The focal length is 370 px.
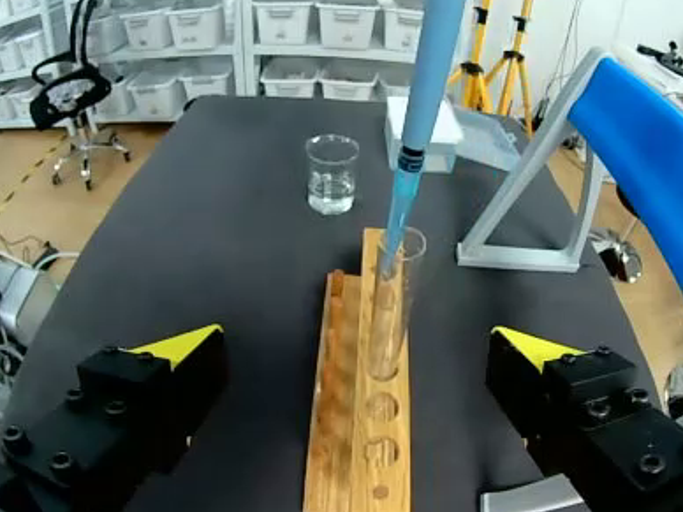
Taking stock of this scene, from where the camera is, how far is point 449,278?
40.7 centimetres

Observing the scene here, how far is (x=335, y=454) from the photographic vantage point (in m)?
0.264

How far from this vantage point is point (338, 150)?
1.453ft

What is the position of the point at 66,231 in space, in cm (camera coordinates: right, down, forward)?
(-133.4, -6.2, 143.8)

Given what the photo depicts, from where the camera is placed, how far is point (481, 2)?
1.333 metres

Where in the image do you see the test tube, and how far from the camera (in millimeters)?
(391, 301), 176 millimeters

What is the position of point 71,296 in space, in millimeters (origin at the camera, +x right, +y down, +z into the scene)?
(-320, 61, 356)

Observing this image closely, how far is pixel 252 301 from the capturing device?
37.8 cm

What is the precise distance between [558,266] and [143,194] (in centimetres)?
57.2

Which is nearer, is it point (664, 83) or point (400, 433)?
point (400, 433)

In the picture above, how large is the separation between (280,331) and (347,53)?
1679 mm

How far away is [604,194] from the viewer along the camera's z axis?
6.007ft

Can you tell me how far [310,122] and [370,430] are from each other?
21.80 inches

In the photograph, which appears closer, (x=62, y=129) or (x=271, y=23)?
(x=271, y=23)

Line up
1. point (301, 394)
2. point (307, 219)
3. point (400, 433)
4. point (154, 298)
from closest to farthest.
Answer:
point (400, 433), point (301, 394), point (154, 298), point (307, 219)

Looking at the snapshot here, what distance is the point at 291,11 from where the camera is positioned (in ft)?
4.888

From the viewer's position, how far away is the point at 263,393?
312mm

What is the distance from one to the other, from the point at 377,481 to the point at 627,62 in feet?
7.920
